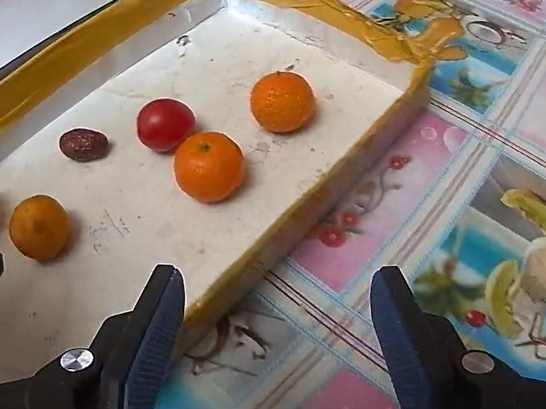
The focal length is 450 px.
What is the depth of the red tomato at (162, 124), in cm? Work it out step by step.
Real size: about 3.1 cm
Edge pixels: (143, 144), (184, 103)
Apparent size = sqrt((184 - 143)^2 + (144 - 103)^2) = 58 px
Depth = focal length * real size / apparent size = 450 * 3.1 / 58 = 24.1 cm
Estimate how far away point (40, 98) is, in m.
0.26
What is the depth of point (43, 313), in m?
0.19
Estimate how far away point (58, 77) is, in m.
0.26
